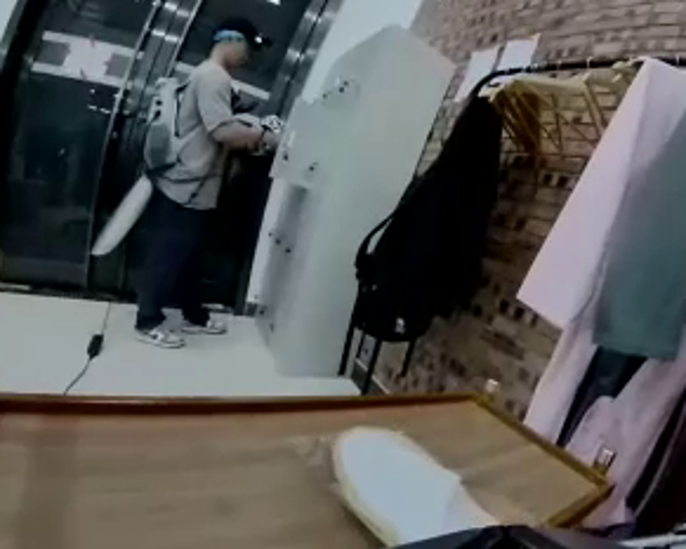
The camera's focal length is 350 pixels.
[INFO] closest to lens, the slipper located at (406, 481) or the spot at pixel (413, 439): slipper located at (406, 481)
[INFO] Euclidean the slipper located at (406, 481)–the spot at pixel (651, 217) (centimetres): 45
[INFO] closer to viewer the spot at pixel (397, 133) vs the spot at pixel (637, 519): spot at pixel (637, 519)
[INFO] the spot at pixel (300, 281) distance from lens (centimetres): 188
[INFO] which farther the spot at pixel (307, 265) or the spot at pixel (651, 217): spot at pixel (307, 265)
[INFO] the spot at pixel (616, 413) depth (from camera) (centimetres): 42
